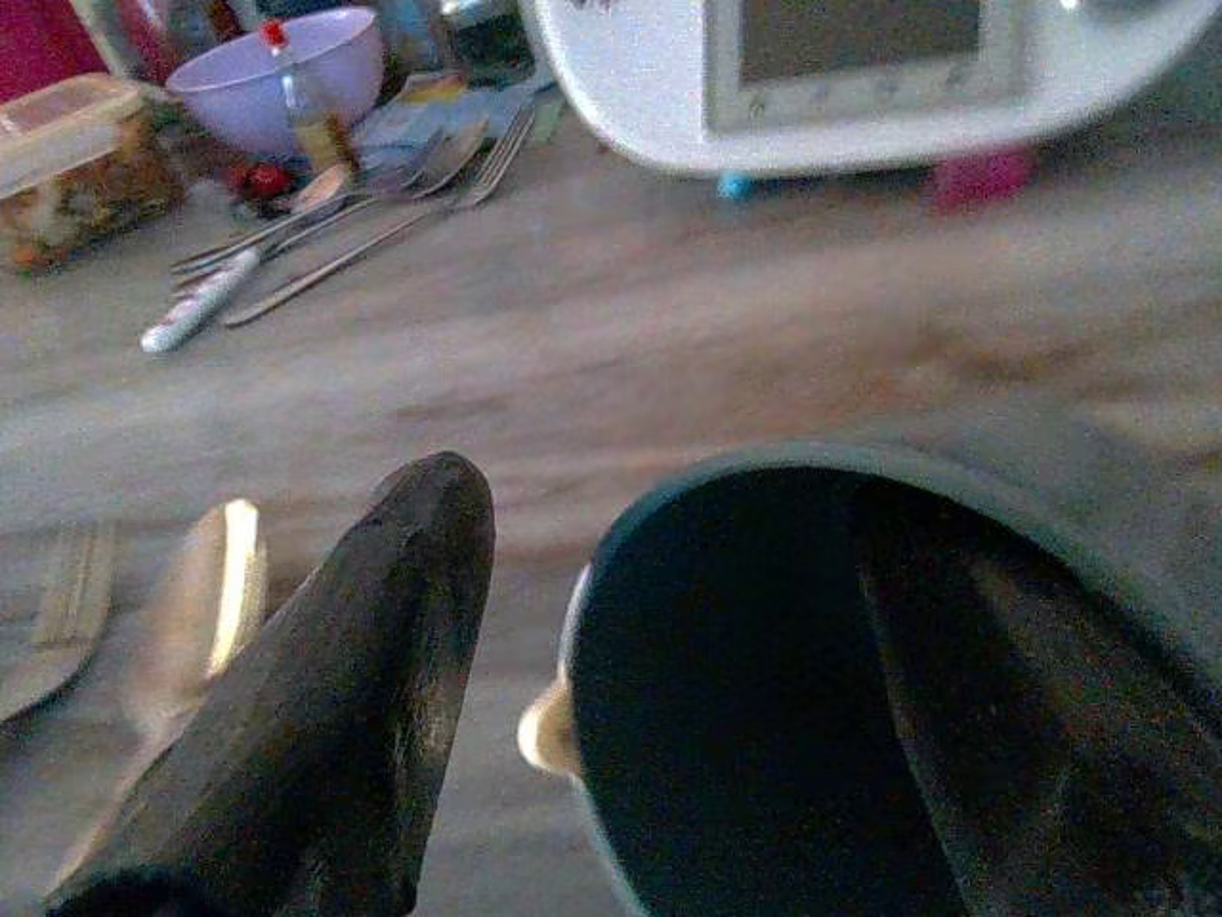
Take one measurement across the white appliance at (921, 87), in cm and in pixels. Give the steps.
Physical span ≈ 22.3 cm
Opposite edges: (564, 87), (1140, 87)
Apparent span = 1140 - 564 = 576 px
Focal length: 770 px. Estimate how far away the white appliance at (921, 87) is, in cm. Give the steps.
Depth = focal length * physical span / apparent span = 770 * 22.3 / 576 = 29.8 cm
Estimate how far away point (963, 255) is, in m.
0.282
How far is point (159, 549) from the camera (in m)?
0.255
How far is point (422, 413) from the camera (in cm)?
28.1
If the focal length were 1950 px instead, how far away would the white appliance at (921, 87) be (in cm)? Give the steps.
Depth = focal length * physical span / apparent span = 1950 * 22.3 / 576 = 75.5 cm
